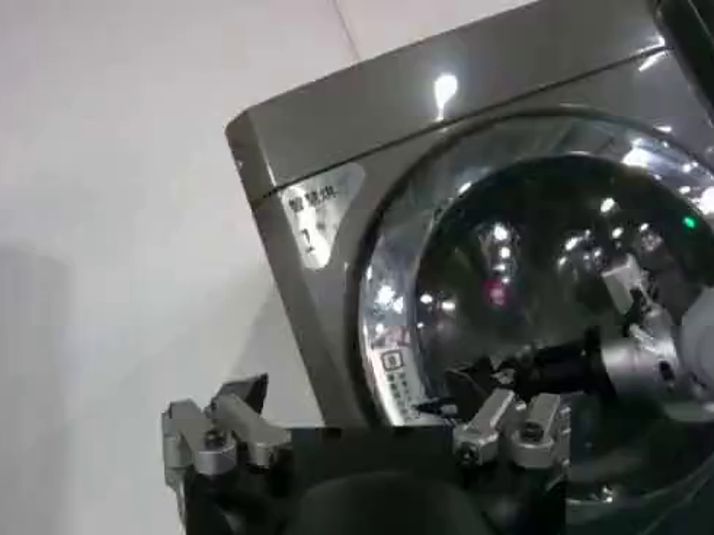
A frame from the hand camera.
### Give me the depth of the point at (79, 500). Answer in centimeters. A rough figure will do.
The camera is 130 cm from the point at (79, 500).

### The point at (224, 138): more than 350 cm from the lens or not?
No.

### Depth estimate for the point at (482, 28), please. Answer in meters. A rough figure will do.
That's 0.71 m.

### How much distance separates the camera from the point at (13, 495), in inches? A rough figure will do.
It's 51 in away.

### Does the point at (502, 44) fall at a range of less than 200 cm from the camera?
Yes.

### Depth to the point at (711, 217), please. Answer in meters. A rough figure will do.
Its depth is about 0.64 m.

